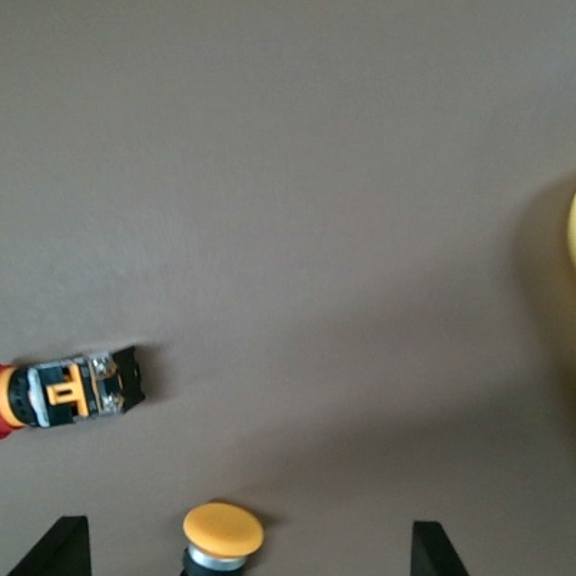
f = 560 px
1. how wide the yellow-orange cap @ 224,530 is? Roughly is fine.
The yellow-orange cap @ 224,530 measures 4cm across.
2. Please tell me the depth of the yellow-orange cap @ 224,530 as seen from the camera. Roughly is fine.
The camera is separated from the yellow-orange cap @ 224,530 by 27cm.
